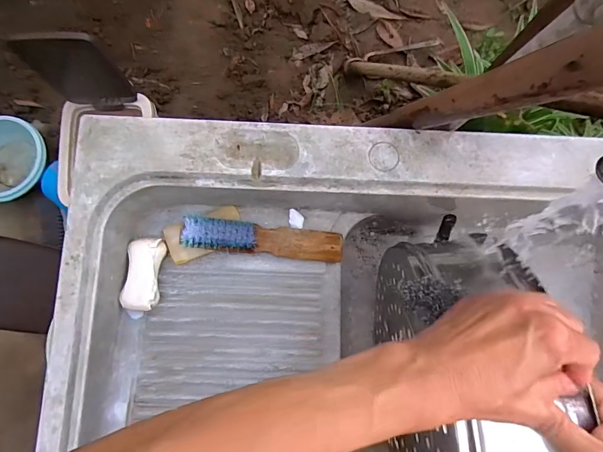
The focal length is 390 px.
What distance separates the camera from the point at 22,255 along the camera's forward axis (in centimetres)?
77.6

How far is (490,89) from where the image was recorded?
27.6 cm

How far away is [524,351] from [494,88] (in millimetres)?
177

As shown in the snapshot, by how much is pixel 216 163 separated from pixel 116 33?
1359mm

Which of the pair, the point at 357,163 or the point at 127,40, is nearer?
the point at 357,163

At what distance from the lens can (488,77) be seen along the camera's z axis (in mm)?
278

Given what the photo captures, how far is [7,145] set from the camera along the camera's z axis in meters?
1.276

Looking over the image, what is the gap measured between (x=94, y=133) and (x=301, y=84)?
3.599 feet

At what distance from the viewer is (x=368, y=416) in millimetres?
214

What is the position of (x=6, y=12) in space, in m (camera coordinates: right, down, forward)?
(-1.130, -0.819, 1.478)

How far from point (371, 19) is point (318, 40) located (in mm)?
230

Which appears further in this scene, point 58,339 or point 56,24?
point 56,24

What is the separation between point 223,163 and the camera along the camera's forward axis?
450 mm

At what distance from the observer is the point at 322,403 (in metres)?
0.217

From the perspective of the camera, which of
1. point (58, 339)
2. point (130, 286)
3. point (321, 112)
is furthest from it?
point (321, 112)

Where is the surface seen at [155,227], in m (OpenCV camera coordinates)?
(-0.200, 0.002, 0.529)

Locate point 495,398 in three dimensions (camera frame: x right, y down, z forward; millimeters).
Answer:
(114, 101, 225)

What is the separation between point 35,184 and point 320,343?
115.5 centimetres

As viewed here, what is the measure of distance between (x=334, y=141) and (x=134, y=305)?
0.315 metres

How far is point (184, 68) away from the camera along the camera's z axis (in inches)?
55.98

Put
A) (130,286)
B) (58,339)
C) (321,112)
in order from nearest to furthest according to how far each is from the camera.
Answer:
1. (58,339)
2. (130,286)
3. (321,112)

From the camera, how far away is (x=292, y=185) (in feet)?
1.498

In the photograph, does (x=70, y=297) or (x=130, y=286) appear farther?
(x=130, y=286)
